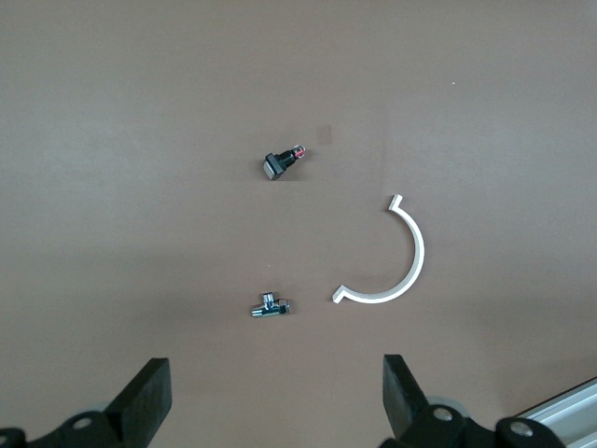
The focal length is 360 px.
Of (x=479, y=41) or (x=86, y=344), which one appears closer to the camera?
(x=479, y=41)

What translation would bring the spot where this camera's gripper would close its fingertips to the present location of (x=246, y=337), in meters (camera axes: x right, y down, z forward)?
(-0.079, 0.117, 0.427)

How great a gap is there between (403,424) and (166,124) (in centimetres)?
55.7

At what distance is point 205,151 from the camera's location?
1.863 feet

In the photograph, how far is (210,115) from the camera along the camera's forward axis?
1.847ft

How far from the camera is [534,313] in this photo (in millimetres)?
581

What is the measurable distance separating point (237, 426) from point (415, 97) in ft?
1.993

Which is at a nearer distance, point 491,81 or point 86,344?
point 491,81

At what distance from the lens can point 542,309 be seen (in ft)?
1.903

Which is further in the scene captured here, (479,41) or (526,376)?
(526,376)

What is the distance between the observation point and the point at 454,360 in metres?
0.589

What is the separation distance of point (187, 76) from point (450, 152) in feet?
1.400

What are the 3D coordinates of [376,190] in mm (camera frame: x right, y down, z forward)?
(118, -58, 569)

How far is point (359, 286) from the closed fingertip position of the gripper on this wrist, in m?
0.431

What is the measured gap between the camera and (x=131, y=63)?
1.830 ft

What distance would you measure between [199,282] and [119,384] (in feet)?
0.729

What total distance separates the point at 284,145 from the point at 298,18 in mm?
193

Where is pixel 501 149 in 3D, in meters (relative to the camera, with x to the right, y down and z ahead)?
(0.312, -0.122, 0.561)

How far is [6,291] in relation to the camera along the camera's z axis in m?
0.591

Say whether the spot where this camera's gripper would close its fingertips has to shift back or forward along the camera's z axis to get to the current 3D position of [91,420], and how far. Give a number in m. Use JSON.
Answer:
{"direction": "back", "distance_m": 0.060}

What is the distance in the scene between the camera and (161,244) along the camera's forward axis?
0.581 m

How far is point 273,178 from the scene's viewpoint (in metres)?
0.563

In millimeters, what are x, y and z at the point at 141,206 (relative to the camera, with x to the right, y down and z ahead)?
(-256, -34, 576)

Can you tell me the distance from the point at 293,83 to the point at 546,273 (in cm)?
50.3

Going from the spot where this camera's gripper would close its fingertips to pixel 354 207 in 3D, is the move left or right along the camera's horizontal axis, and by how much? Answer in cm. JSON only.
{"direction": "right", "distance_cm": 9.3}
